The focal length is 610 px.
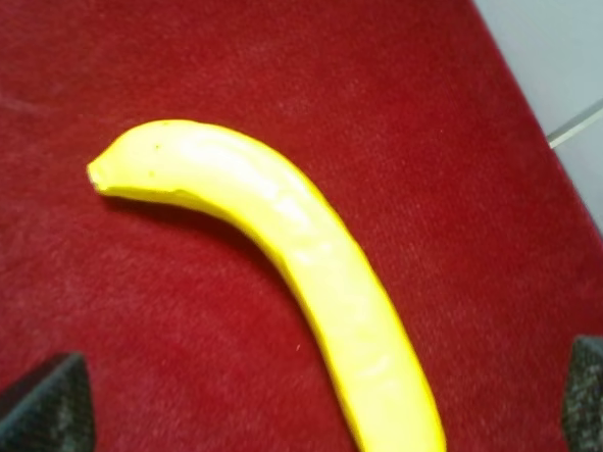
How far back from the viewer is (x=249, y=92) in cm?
27.1

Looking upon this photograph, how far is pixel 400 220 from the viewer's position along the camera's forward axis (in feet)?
0.877

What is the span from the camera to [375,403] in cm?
21.7

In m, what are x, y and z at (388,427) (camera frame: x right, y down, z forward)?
(0.031, 0.071, 0.216)

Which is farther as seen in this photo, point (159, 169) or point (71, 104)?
point (71, 104)

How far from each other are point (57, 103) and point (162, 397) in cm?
12.9

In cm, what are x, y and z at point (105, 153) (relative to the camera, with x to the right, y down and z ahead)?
(-7.6, -2.8, 24.2)

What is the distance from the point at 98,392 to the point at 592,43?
0.237 metres

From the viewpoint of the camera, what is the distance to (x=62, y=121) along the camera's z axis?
0.260m

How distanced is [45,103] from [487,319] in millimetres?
208

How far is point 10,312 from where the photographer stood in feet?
0.799

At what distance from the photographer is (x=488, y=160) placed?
10.90 inches

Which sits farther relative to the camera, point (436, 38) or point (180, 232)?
point (436, 38)

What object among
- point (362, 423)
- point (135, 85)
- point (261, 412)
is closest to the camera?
point (362, 423)

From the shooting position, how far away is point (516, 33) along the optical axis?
0.275m

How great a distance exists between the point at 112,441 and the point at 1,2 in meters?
0.189

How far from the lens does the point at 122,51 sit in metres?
0.269

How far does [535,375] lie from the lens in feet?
0.862

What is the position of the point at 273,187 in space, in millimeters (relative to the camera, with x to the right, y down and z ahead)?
(-10, -14, 226)

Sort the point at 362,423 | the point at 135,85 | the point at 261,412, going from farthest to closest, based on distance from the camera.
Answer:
the point at 135,85 → the point at 261,412 → the point at 362,423

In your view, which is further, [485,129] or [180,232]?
[485,129]

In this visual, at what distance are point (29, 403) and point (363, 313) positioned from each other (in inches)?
5.49

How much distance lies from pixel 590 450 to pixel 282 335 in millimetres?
156
